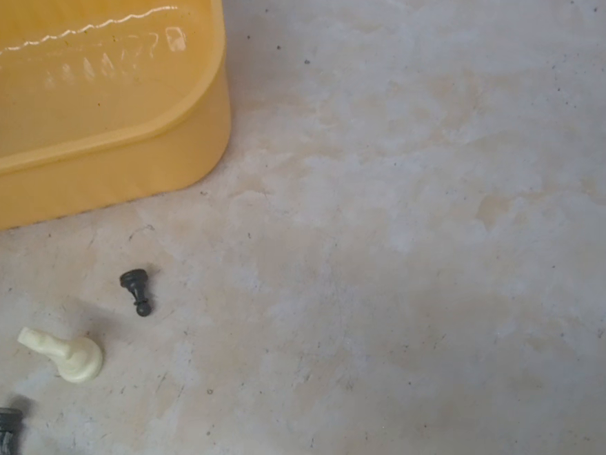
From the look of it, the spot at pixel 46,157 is 22.9 centimetres from the camera.
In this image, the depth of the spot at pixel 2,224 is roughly 27.8 centimetres.
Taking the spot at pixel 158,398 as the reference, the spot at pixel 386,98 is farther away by 6.8 centimetres.
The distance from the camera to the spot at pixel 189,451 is 22.2 centimetres.
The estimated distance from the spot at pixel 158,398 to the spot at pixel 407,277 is 14.7 centimetres.
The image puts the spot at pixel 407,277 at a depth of 25.2 centimetres.
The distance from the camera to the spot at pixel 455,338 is 23.6 centimetres.
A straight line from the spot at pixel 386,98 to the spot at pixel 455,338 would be 14.5 centimetres long.
